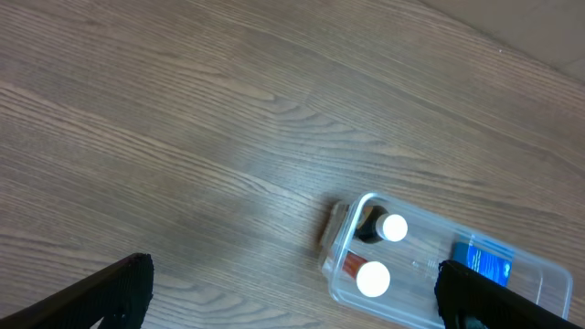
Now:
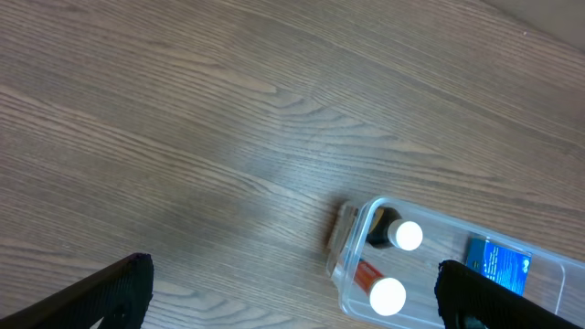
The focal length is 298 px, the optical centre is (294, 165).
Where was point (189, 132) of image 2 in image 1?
[193, 134]
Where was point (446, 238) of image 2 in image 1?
[433, 237]
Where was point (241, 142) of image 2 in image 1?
[241, 144]
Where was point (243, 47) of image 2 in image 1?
[244, 58]
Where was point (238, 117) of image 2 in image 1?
[238, 121]
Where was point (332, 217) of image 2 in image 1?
[325, 215]
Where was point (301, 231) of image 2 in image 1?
[295, 229]
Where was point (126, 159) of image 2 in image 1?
[134, 158]
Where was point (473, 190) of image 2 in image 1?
[457, 193]
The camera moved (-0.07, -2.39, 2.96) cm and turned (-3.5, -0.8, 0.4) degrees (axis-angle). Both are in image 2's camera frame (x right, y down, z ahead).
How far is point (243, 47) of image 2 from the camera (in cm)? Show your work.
In image 1: (244, 58)
Lens distortion: small
With the camera's turn undone = (244, 58) rotated by (3.5, 0.8, -0.4) degrees = (246, 38)
Parallax in y = 38 - 47 = -9 px, too small to triangulate
Depth: about 39.3 cm
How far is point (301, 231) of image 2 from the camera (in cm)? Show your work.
In image 1: (295, 229)
Lens distortion: small
With the camera's turn undone = (295, 229) rotated by (3.5, 0.8, -0.4) degrees = (300, 210)
Parallax in y = 210 - 231 = -21 px
Pixels from centre = 210 - 165 = 45 px
Depth = (focal length * move down - pixels from centre * move ahead) / parallax = (298 * (-2.39) - 45 * 2.96) / (-21) = (-712.22 - 133.2) / (-21) = -845.42 / (-21) = 40.3 cm
